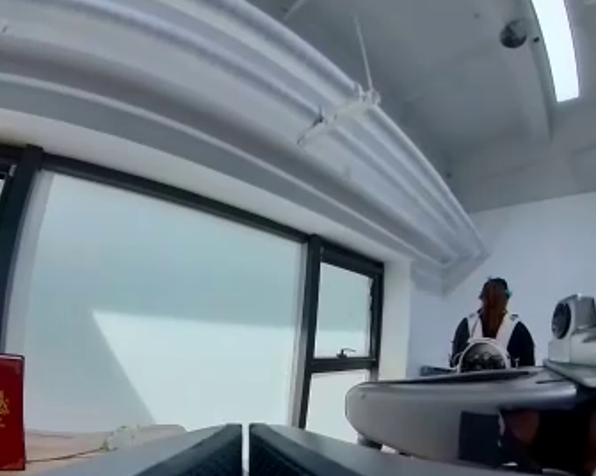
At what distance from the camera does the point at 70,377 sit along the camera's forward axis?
78.1 cm

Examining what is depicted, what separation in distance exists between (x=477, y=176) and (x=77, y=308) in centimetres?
390.6

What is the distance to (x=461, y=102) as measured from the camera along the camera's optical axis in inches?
97.22

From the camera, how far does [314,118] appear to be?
117.4cm

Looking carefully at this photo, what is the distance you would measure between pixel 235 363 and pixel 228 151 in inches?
44.17

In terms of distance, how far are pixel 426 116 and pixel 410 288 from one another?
1.798 m

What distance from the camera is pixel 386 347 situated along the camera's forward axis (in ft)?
7.165

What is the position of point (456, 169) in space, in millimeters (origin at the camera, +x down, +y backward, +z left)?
(-887, -3259, -1961)

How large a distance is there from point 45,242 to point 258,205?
3.541ft

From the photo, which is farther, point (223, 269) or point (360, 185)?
point (360, 185)

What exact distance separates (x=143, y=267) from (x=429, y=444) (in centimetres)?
133.0

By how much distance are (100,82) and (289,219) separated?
1.197 m

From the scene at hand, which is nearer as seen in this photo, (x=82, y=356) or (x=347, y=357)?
(x=82, y=356)

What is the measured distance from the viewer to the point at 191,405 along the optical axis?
112.7 centimetres

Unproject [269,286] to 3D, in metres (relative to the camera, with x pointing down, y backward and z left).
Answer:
(0.303, -1.647, 0.174)

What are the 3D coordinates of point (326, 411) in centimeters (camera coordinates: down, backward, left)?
(123.7, -170.4, -25.3)

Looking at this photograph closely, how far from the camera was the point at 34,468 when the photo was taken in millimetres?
268

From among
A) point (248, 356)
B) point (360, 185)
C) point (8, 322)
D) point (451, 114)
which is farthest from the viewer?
point (451, 114)

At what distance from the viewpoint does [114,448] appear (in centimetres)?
39.5

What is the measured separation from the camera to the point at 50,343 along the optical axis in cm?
76.6

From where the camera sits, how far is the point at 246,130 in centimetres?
125.8

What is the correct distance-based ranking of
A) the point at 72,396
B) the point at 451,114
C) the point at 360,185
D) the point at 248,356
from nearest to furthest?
the point at 72,396, the point at 248,356, the point at 360,185, the point at 451,114

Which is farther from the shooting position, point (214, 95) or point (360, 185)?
point (360, 185)
